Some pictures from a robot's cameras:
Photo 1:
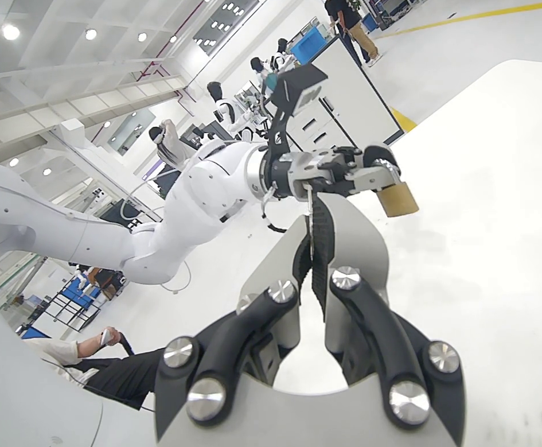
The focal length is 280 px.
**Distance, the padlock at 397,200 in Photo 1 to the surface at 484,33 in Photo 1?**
Best guess: 3.31 metres.

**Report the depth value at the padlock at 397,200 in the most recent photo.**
Maybe 0.28 metres.

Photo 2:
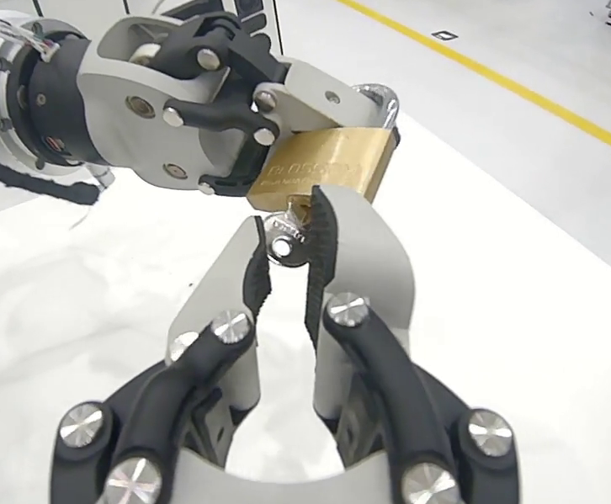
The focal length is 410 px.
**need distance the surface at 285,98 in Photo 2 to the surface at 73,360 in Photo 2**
0.30 metres or so.

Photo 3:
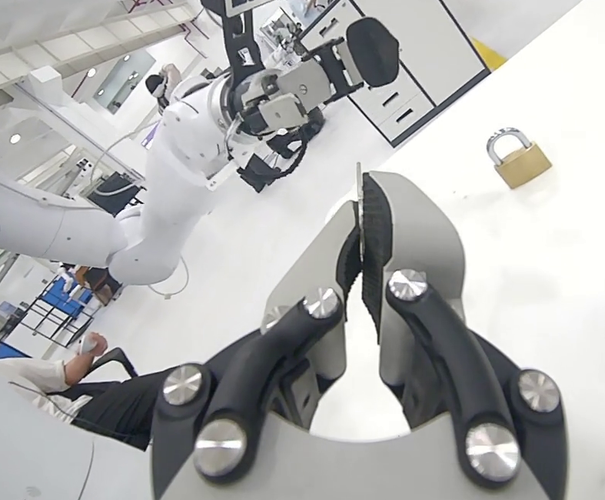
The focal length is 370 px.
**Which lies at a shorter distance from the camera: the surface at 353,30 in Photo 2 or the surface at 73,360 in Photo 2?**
The closer one is the surface at 73,360 in Photo 2.

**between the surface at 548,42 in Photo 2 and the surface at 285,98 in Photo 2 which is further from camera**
The surface at 548,42 in Photo 2.

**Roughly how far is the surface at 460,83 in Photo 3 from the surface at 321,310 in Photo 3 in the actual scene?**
Estimated: 2.65 metres.

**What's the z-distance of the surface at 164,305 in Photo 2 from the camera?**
Maybe 0.36 metres.

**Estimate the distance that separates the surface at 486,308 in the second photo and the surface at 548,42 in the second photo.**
Estimated: 2.76 metres.

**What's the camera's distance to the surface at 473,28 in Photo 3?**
It's about 2.57 metres away.

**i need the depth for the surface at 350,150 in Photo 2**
Roughly 0.16 metres.

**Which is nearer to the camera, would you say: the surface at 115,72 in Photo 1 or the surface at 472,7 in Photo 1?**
That's the surface at 472,7 in Photo 1.

